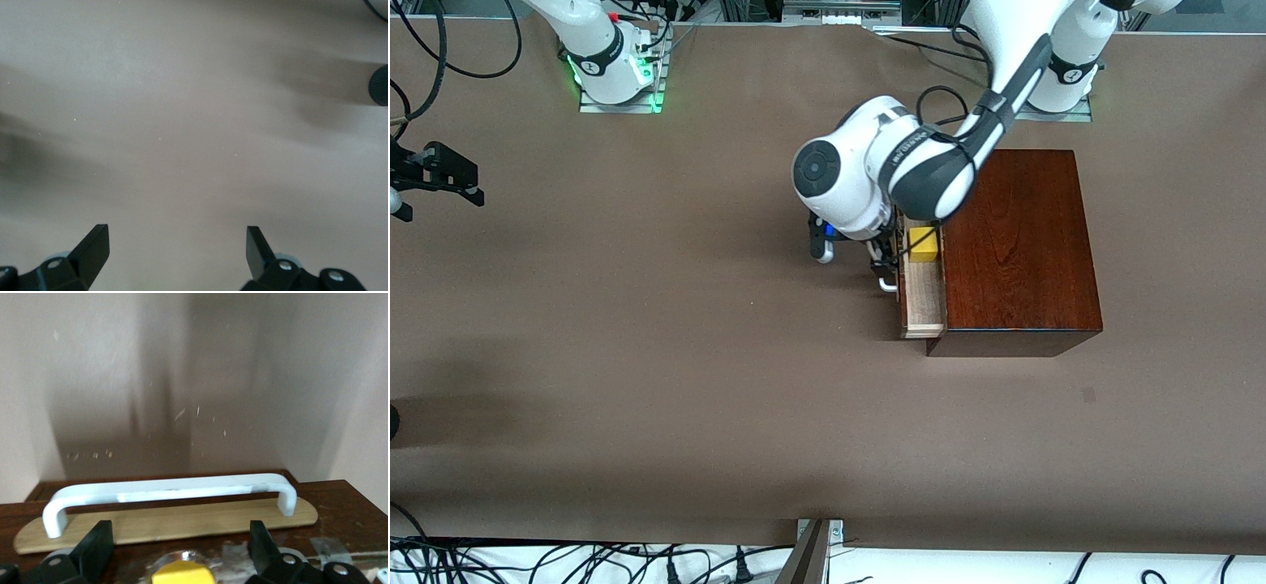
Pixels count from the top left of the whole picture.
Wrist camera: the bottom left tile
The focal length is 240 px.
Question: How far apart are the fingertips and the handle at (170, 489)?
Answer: Roughly 3.8 cm

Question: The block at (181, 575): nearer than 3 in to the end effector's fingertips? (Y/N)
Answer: Y

